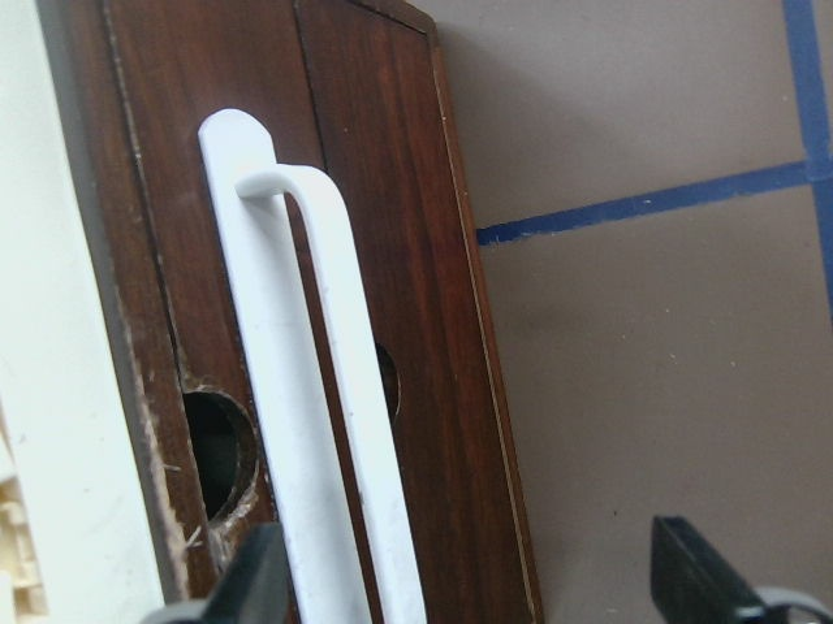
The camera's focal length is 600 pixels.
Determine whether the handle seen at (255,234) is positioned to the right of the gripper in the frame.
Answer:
no
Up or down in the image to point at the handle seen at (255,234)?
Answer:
up
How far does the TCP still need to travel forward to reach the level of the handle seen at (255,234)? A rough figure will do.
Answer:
4 centimetres
